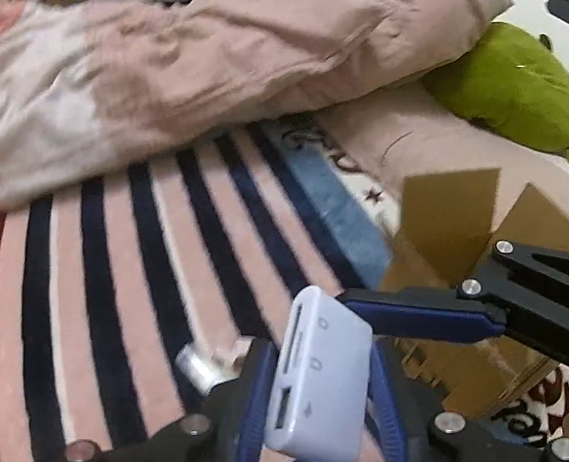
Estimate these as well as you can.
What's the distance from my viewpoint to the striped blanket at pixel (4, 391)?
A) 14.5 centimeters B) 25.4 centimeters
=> B)
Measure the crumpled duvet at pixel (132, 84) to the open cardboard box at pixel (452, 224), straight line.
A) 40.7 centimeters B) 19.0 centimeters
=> A)
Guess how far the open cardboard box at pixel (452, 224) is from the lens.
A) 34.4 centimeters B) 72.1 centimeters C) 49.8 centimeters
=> A)
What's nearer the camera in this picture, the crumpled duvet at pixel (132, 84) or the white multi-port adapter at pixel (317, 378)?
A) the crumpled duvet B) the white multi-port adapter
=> B)
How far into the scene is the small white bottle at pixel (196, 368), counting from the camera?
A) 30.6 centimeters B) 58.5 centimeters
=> A)
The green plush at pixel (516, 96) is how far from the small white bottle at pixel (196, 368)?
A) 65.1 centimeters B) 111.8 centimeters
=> A)
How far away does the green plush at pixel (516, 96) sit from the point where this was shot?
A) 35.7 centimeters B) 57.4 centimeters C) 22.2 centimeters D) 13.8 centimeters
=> B)
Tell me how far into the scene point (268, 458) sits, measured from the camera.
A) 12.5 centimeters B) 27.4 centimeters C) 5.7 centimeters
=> B)
